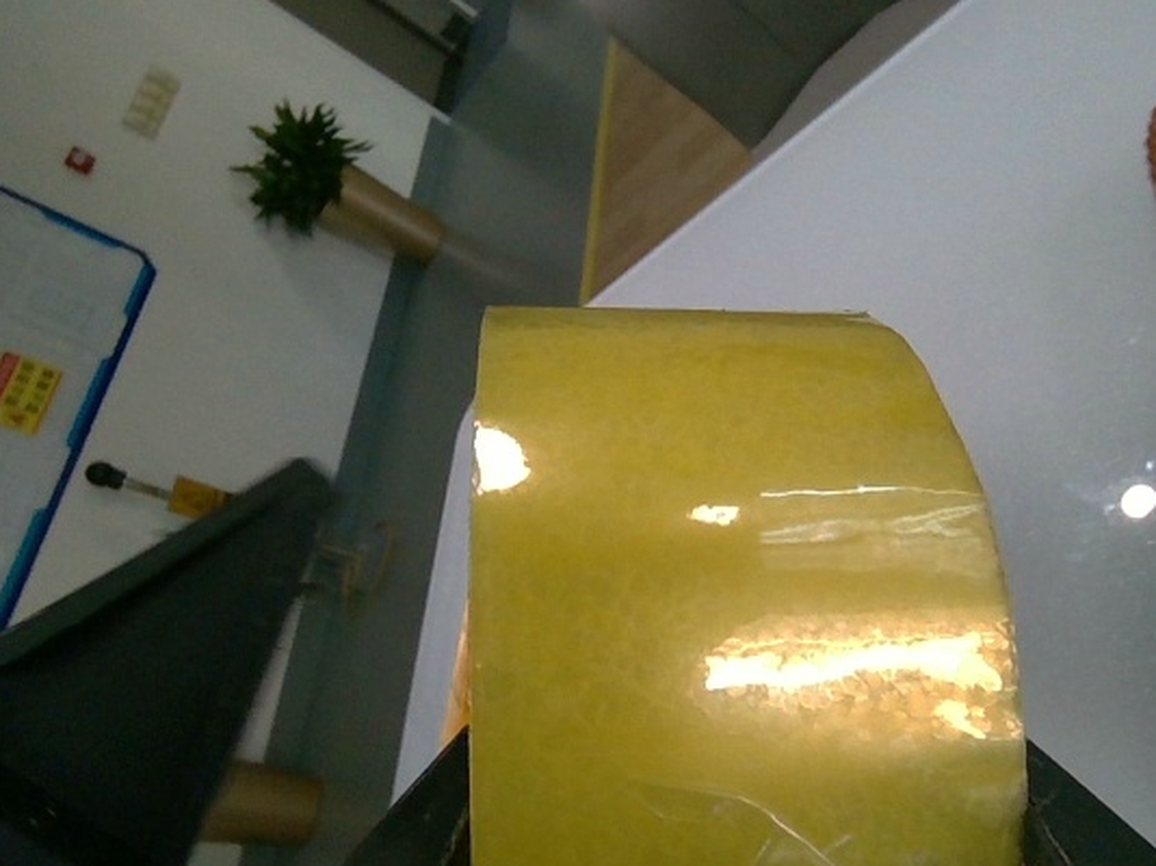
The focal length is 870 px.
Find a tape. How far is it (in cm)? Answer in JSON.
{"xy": [750, 704], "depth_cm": 7.4}
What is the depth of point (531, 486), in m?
0.08
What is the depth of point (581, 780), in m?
0.07
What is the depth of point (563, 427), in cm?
8.2
